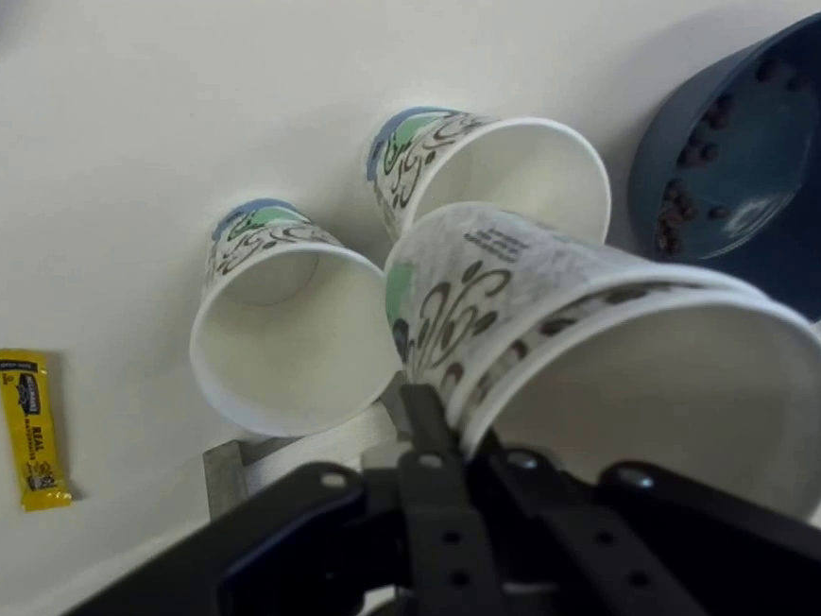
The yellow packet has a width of 27 mm.
